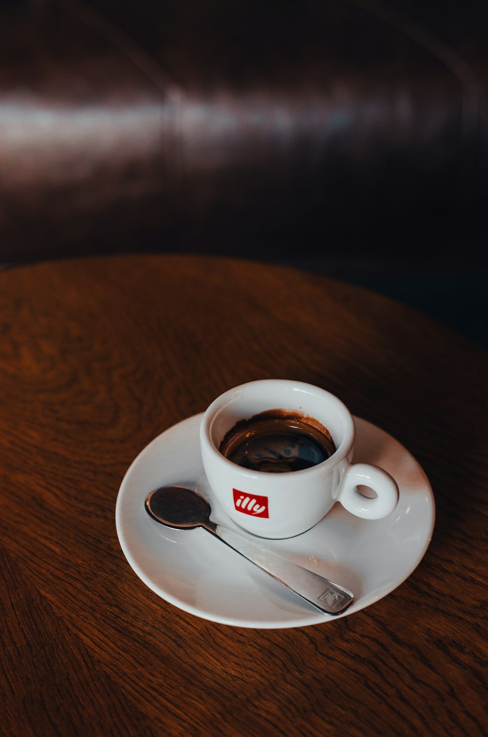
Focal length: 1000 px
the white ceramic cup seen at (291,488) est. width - 6.2 centimeters
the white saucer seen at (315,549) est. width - 12.1 centimeters
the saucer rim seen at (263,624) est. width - 11.0 centimeters
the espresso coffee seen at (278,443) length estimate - 4.7 centimeters
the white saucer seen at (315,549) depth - 39.5 centimeters
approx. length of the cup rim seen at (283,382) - 6.1 centimeters
